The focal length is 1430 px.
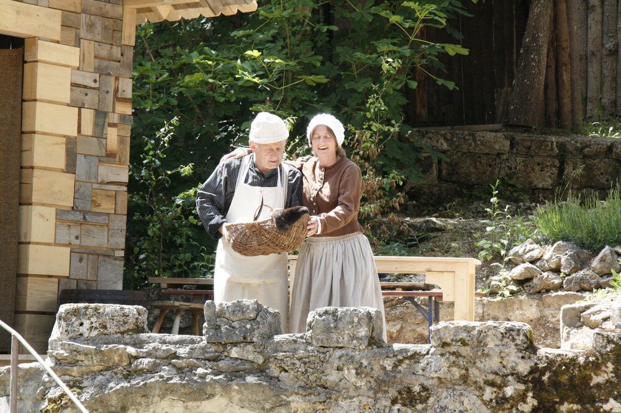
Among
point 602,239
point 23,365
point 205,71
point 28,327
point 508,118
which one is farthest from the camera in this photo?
point 508,118

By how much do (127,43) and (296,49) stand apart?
14.0ft

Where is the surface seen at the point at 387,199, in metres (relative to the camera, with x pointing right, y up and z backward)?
(0.73, 0.06, -13.59)

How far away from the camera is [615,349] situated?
18.5 feet

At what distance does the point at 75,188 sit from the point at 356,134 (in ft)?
14.4

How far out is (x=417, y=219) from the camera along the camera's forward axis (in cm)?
1437

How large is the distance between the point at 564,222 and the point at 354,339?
6503 millimetres

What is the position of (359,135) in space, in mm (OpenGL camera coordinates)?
(454, 655, -13208)

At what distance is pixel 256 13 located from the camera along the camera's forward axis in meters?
14.8

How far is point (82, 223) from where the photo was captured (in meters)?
9.47

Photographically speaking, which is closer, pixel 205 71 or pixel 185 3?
pixel 185 3

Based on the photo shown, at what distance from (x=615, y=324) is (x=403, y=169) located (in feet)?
27.7

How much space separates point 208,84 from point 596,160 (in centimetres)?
466

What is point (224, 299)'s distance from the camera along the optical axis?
734cm

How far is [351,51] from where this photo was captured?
14124 millimetres

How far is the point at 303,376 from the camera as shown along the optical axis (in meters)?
6.15

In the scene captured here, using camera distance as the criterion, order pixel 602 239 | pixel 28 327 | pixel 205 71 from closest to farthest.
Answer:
pixel 28 327, pixel 602 239, pixel 205 71

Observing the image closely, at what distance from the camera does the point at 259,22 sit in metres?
14.7

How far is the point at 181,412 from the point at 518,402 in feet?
4.91

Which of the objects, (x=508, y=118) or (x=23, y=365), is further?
(x=508, y=118)

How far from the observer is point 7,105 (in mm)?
9108

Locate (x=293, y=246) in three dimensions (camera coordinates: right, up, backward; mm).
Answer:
(-83, -195, -6981)

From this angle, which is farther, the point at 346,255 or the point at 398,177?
the point at 398,177
